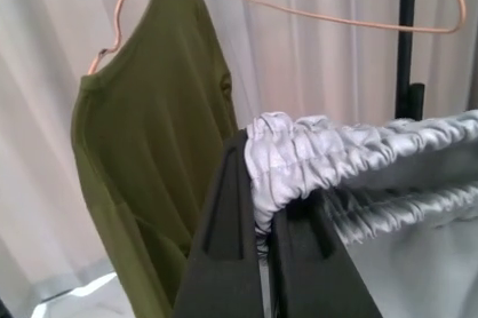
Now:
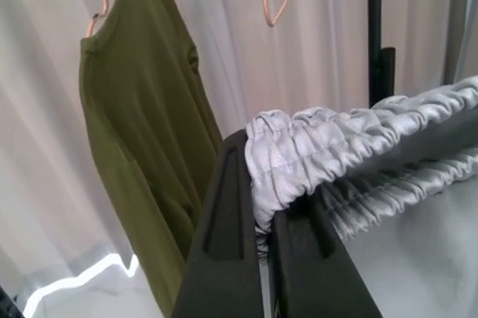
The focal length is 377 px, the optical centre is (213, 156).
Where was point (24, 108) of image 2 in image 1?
[43, 120]
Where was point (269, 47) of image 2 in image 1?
[290, 71]
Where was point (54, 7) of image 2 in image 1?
[80, 23]
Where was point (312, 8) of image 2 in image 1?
[336, 34]
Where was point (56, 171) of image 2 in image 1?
[70, 184]
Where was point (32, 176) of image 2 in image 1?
[46, 188]
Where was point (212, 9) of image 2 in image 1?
[235, 31]
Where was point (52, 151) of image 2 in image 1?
[67, 164]
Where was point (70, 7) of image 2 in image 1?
[95, 24]
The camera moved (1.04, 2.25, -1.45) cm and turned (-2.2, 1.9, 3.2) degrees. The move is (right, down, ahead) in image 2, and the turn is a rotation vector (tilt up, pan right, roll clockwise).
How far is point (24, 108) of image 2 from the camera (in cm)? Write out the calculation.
In image 1: (43, 120)
Lens distortion: small
With the camera's turn undone = (43, 120) rotated by (2.2, -1.9, -3.2) degrees = (25, 115)
Shift in y = 115 - 108 = 7 px, too small to triangulate
Depth by eye: about 105.1 cm
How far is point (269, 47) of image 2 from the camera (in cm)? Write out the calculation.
In image 1: (290, 71)
Lens distortion: small
With the camera's turn undone = (290, 71) rotated by (2.2, -1.9, -3.2) degrees = (272, 52)
Shift in y = 52 - 47 = 5 px, too small to triangulate
Depth by eye: about 131.3 cm
